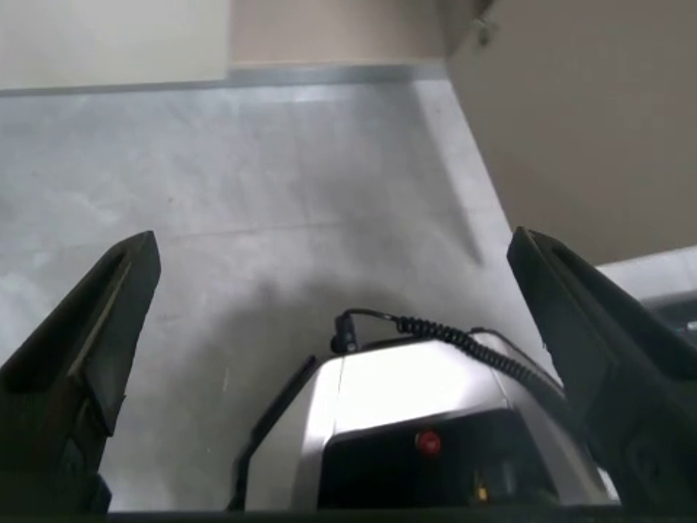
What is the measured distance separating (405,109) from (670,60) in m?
0.50

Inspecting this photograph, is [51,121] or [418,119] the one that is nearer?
[51,121]

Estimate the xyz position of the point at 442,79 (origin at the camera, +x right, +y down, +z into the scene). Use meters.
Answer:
(0.185, -0.368, 0.984)

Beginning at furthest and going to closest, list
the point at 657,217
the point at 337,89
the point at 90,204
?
1. the point at 337,89
2. the point at 90,204
3. the point at 657,217

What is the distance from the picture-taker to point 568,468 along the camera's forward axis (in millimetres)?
631

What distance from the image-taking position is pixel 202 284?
79.1 centimetres

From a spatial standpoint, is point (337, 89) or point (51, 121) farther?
point (337, 89)

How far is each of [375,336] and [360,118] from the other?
0.48m

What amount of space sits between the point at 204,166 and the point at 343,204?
0.856 feet

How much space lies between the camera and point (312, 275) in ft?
2.77

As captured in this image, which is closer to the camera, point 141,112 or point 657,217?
point 657,217

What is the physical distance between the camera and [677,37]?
504mm

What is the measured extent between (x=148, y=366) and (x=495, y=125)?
0.68m

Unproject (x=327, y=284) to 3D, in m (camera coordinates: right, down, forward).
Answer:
(-0.041, 0.040, 0.849)

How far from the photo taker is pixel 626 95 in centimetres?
56.9

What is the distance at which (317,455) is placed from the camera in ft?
1.81

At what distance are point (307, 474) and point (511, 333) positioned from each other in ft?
1.73

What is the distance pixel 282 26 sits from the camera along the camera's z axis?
76.3 centimetres

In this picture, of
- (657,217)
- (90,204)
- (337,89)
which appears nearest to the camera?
(657,217)

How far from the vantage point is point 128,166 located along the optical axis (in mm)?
791

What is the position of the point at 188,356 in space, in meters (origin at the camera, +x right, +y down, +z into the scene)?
(-0.267, 0.157, 0.762)

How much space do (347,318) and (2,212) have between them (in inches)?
23.39

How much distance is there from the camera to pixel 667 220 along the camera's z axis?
57.4cm
